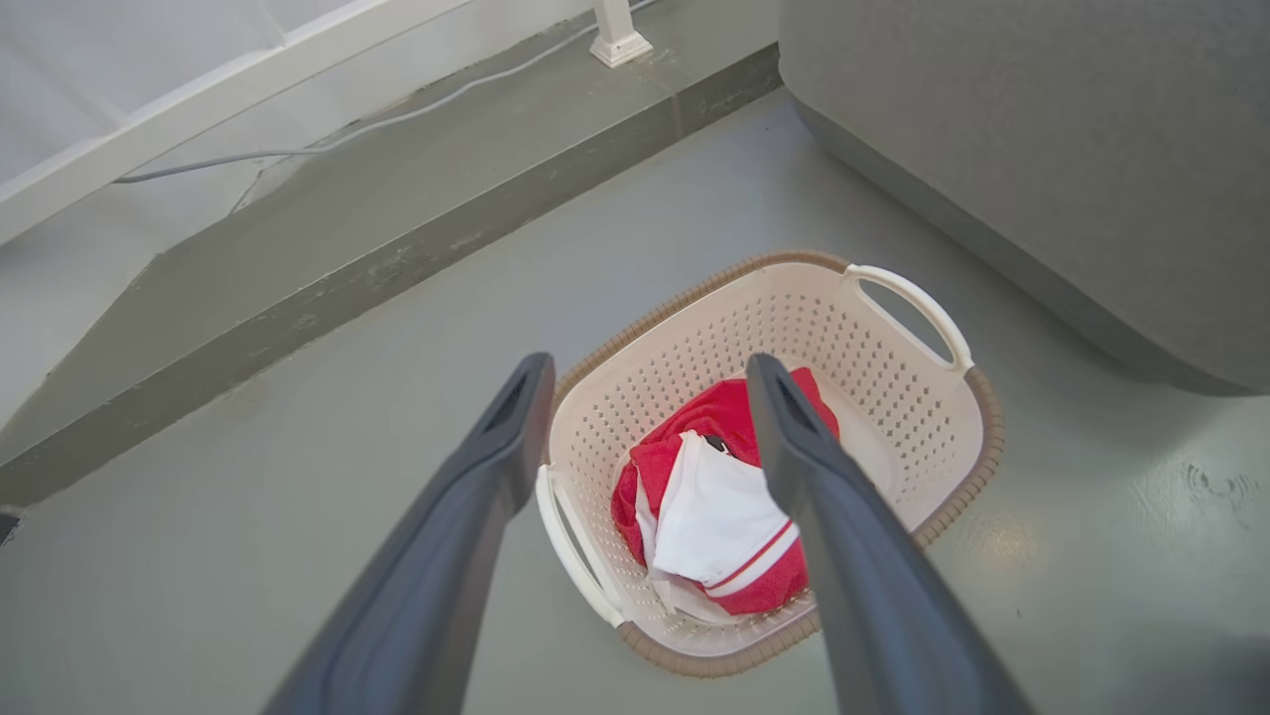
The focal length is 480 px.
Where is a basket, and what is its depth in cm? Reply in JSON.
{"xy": [787, 306], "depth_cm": 42.9}
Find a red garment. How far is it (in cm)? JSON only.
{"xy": [716, 413], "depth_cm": 45.8}
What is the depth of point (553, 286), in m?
0.603
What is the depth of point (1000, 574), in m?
0.379
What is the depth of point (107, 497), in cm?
55.3
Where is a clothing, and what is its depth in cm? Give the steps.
Pixel: (698, 517)
Edge pixels: (667, 419), (737, 613)
Apparent span = √((737 - 667)² + (613 - 419)²) = 206 px
Actual span ≈ 16.7 cm
Distance = focal length · actual span / apparent span = 480 · 16.7 / 206 = 38.9 cm
